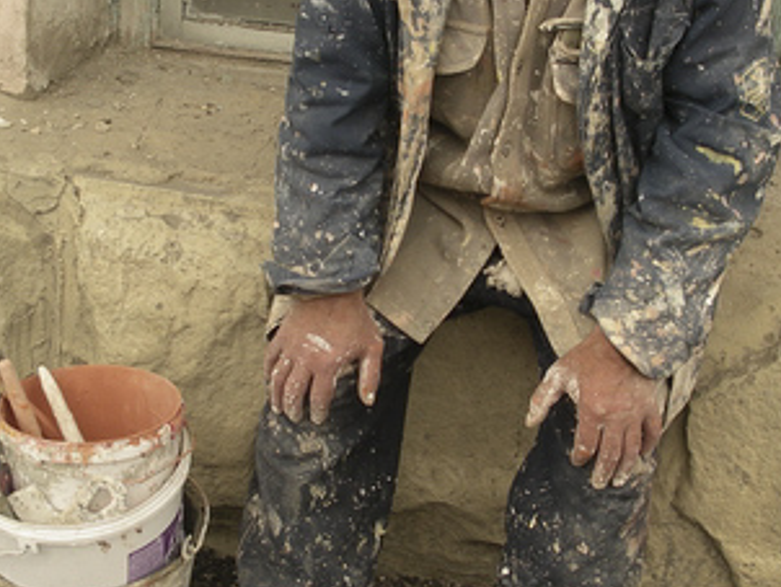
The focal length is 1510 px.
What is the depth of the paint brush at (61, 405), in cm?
243.8
